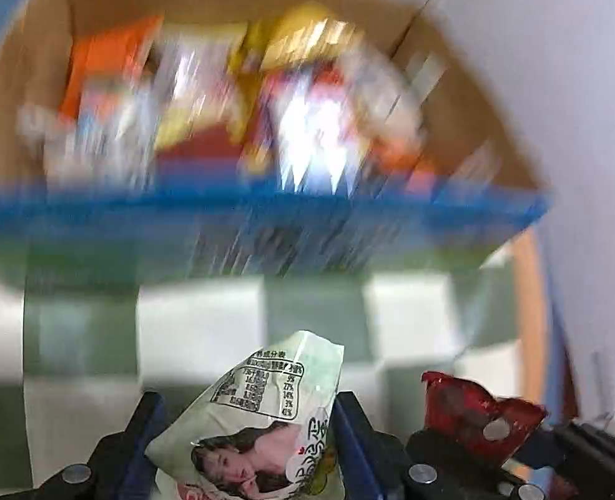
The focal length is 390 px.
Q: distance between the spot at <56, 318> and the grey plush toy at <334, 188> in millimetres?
Not in frame.
